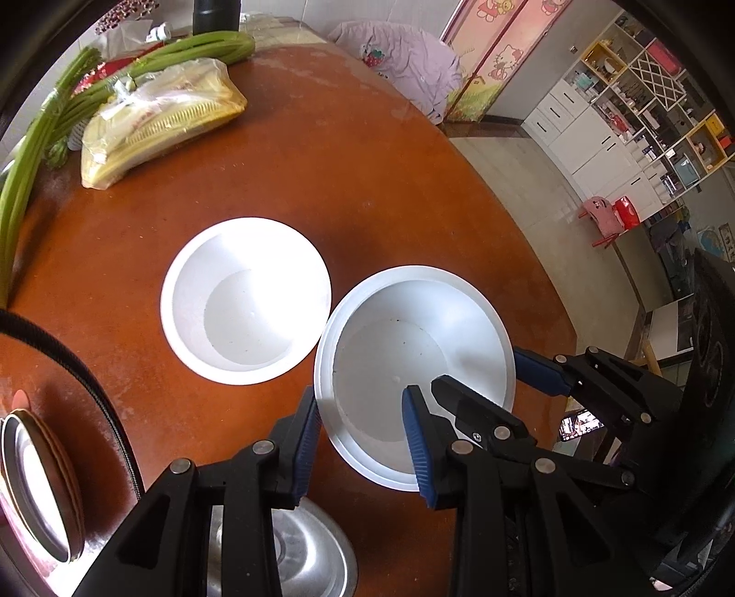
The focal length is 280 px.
Q: Point to a metal bowl. If something is missing from the image, reply "can't see it".
A: (299, 551)
Q: What's the as-the-crow-flies distance from pixel (583, 344) to pixel (166, 134)?
A: 78.4 inches.
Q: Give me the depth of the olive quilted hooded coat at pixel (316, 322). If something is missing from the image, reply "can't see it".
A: can't see it
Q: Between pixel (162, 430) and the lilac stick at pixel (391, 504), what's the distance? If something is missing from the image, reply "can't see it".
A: can't see it
